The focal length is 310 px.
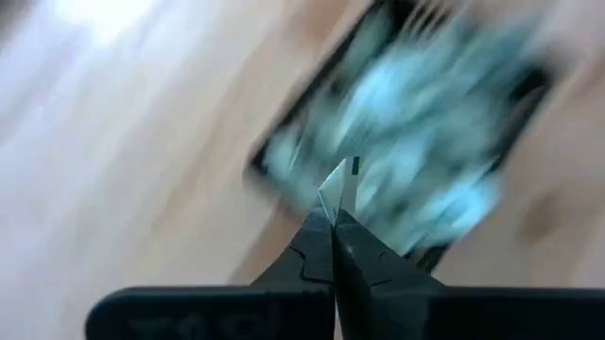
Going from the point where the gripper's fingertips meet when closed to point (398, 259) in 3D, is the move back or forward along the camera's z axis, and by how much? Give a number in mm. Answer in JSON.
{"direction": "back", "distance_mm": 39}

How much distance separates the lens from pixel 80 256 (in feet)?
0.719

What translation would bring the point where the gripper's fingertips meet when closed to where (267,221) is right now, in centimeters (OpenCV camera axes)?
(-3.6, 1.4, 10.1)

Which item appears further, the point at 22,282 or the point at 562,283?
the point at 22,282

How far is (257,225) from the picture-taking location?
0.692ft

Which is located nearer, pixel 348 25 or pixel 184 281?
pixel 184 281

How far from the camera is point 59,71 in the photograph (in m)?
0.247

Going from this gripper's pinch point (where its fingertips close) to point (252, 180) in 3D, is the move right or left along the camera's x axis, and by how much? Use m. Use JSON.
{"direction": "left", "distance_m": 0.047}

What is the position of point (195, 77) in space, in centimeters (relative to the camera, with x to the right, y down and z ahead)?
(-8.4, -7.3, 23.4)

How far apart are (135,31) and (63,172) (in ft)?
0.409

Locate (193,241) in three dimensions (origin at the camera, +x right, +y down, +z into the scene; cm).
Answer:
(-7.8, 4.8, 21.3)

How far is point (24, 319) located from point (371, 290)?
27.4 centimetres

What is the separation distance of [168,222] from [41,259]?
0.328 feet

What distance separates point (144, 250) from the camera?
0.215 m

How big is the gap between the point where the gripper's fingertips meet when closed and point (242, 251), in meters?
0.117

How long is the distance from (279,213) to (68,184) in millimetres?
164

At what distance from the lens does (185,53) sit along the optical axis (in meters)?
0.239

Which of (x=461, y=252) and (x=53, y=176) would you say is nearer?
(x=461, y=252)

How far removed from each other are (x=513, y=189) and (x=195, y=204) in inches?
8.50

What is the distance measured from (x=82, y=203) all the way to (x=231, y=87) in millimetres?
140

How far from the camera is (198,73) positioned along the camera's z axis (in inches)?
9.25

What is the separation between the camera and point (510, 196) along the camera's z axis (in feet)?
0.651

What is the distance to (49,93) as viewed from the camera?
24.4cm

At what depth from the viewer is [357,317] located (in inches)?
2.83

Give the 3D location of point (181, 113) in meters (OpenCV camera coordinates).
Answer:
(-0.093, -0.045, 0.230)
